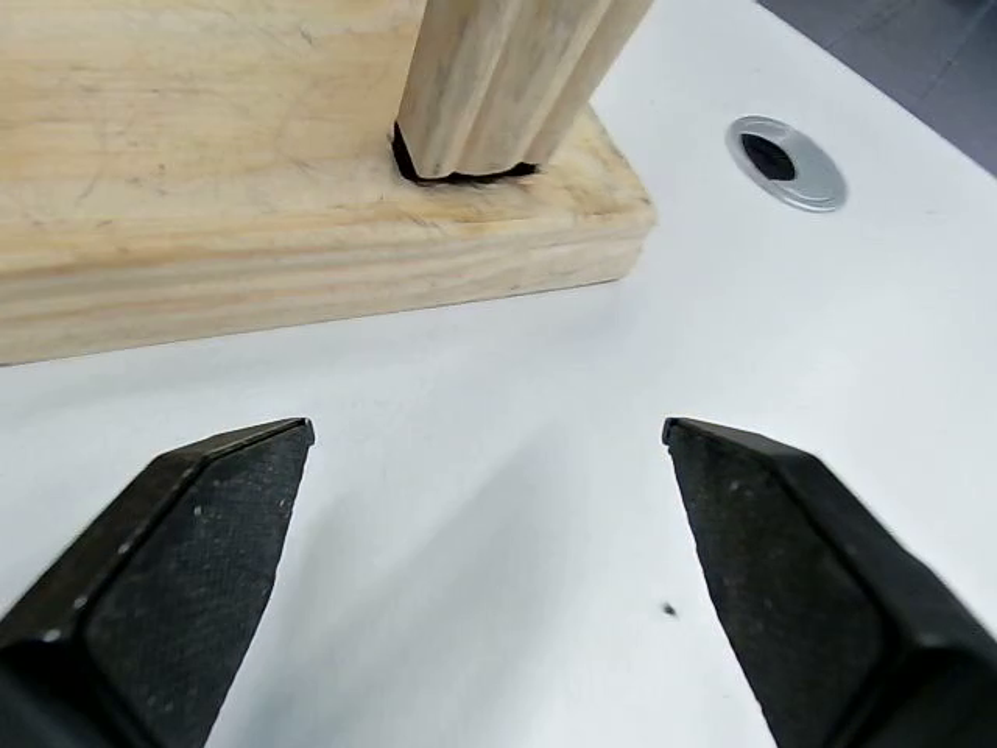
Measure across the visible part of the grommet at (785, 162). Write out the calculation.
True span ≈ 6.6 cm
Opposite edges: (736, 121), (839, 207)
Span in the image = sqrt((839 - 736)^2 + (207 - 121)^2) = 134 px
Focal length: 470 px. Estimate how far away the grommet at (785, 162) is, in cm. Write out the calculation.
Depth = focal length * true span / span in the image = 470 * 6.6 / 134 = 23.1 cm
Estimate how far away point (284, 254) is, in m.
0.119
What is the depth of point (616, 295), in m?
0.167
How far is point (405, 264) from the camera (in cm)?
13.5
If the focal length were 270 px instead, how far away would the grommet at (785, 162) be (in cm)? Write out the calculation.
Depth = focal length * true span / span in the image = 270 * 6.6 / 134 = 13.3 cm
